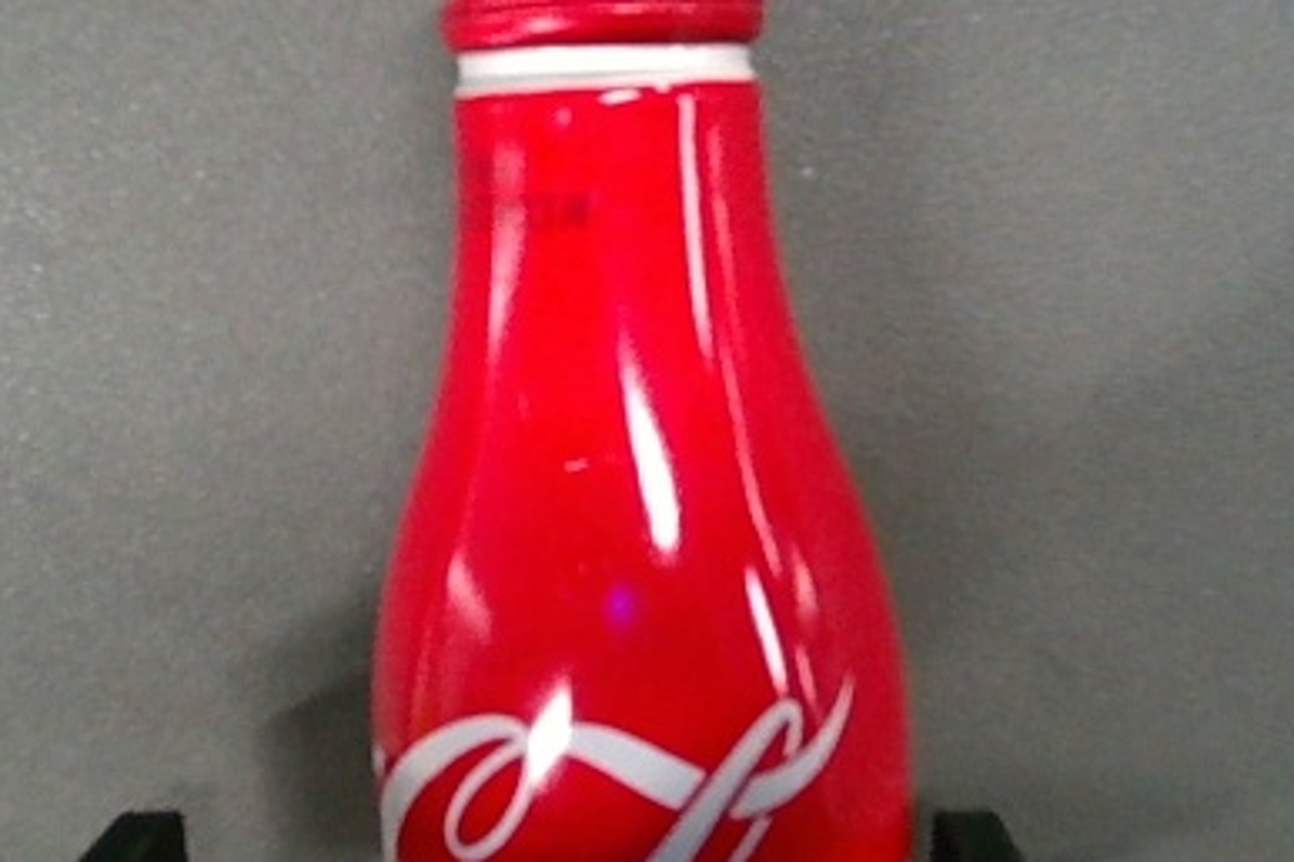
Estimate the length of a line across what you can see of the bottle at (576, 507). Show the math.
Physical size ~ 4.0 cm
Opposite edges: (406, 507), (857, 507)
Size in the image = 857 - 406 = 451 px
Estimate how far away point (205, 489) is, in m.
0.150
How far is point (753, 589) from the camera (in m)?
0.103
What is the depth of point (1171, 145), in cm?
14.0
